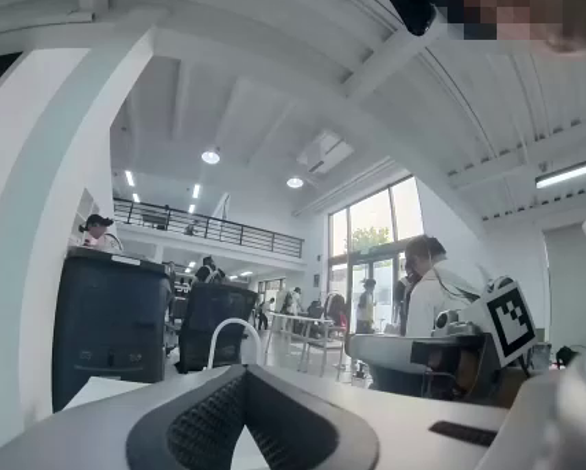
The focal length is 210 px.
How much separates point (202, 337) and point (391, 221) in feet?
18.745

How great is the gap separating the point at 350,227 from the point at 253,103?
4.630 metres

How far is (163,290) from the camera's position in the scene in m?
0.901

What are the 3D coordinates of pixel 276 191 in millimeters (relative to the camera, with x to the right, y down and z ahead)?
(-583, -1625, 7770)

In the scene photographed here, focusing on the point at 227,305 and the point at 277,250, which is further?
the point at 277,250

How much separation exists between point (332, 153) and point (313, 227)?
280.6 centimetres

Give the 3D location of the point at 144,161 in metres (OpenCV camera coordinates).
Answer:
(-4.461, -2.472, 5.295)

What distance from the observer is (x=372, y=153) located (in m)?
5.761

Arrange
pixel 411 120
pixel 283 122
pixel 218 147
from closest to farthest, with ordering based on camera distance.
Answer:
pixel 411 120
pixel 283 122
pixel 218 147

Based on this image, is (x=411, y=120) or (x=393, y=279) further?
(x=393, y=279)

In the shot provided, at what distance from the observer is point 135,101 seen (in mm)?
4074

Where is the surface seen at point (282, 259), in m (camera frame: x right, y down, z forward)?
(-0.370, 0.839, 7.270)

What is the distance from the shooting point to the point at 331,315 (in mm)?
5563

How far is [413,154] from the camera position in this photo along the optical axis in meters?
1.927

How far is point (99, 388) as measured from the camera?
1.304 ft

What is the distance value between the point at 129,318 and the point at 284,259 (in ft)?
21.825

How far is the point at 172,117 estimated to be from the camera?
4930 mm

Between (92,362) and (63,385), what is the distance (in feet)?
0.605

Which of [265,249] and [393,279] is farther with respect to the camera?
[265,249]

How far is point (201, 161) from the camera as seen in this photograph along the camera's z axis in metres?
6.138

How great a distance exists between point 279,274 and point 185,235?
11.721 feet

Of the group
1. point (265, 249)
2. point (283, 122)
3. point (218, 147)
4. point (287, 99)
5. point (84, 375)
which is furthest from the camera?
point (265, 249)

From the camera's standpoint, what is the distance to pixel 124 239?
4.557 metres
